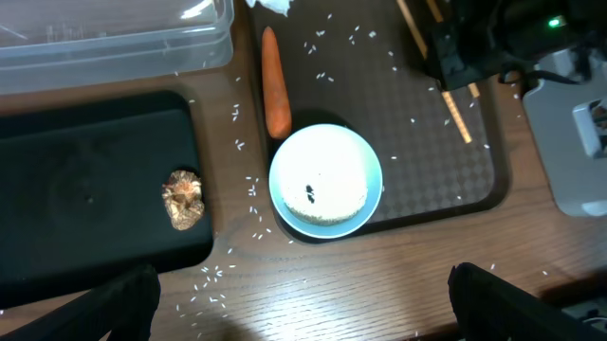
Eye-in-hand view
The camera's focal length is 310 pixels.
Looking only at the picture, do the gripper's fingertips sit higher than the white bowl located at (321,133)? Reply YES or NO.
NO.
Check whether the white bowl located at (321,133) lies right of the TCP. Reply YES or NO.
YES
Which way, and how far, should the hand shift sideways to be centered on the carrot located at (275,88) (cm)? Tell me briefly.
Something like 3 cm left.
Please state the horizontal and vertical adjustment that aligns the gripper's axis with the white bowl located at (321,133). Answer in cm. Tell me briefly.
It's 2 cm right and 4 cm down.
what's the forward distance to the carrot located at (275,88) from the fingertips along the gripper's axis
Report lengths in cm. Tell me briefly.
About 28 cm along the axis.
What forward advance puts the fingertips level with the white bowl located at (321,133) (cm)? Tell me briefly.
Close to 24 cm.
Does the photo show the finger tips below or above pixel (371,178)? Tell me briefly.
The finger tips appear below pixel (371,178) in the photo.
